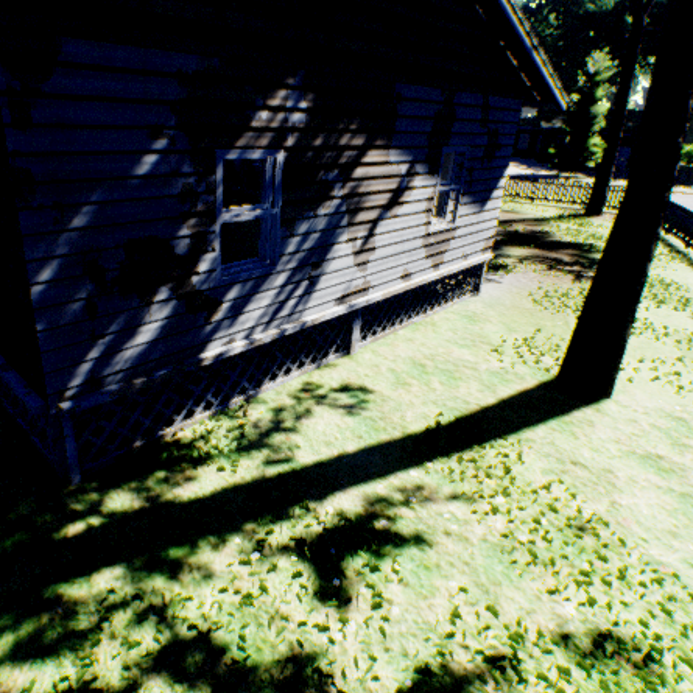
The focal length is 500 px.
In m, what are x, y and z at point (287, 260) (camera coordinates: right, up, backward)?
(-0.85, 1.21, -6.87)

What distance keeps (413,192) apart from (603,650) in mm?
6790

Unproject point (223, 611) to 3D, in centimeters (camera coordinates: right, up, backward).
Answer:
(-109, -229, -445)

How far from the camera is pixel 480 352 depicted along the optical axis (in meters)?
9.64

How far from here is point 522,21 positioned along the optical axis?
8320 mm

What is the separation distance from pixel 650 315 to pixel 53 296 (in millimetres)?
12745

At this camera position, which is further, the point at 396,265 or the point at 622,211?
the point at 396,265

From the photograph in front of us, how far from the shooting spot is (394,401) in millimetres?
7801

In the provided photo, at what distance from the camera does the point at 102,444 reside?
5718 millimetres

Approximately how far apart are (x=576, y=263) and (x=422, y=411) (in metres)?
11.2

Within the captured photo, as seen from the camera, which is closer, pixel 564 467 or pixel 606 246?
pixel 564 467

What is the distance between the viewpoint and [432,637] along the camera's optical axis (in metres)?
4.49

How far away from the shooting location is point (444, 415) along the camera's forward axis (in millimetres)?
7599

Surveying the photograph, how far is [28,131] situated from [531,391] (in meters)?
7.73

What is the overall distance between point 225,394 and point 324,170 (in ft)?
11.8

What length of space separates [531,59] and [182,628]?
10.5m

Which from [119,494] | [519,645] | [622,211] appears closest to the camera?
[519,645]

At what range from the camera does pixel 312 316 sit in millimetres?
7676

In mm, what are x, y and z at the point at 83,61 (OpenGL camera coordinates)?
(-2286, 2472, -4013)

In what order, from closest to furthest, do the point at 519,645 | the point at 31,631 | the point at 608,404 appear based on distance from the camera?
the point at 31,631 → the point at 519,645 → the point at 608,404

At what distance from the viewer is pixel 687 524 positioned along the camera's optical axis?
6111 mm

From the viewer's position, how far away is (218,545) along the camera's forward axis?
504 cm

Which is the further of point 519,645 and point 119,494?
point 119,494
